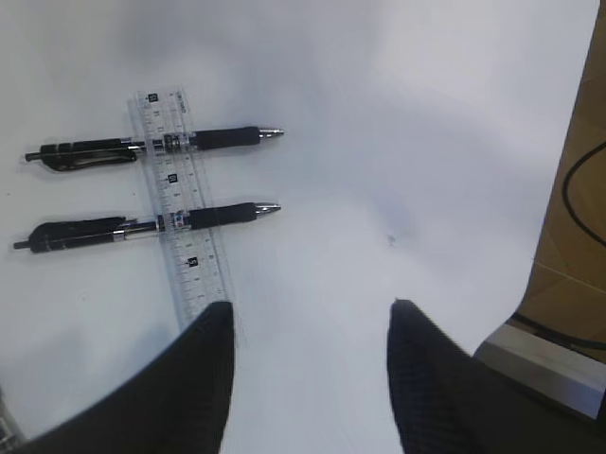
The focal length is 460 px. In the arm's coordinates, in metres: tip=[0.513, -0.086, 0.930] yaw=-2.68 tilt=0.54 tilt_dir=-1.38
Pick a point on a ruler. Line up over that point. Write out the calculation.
Ruler: pixel (181, 213)
Going straight down, the gripper lands at: (264, 304)
Offset right in the picture ≈ -0.051 m
Offset up in the picture ≈ 0.053 m
Picture right, in the arm's axes = (cos(yaw), sin(yaw)) = (cos(-2.68), sin(-2.68)) = (-0.895, -0.445)
Picture up, in the arm's axes = (-sin(yaw), cos(yaw)) = (0.445, -0.895)
Move = offset right × picture right + offset up × picture up = -0.051 × (-0.895, -0.445) + 0.053 × (0.445, -0.895) = (0.069, -0.025) m
Goal = tip + move = (0.513, -0.086) + (0.069, -0.025) = (0.582, -0.111) m
Distance to move = √(0.069² + (-0.025)²) = 0.073 m
Lined up to begin with (within 0.02 m)? 0.073 ≥ 0.02, so no
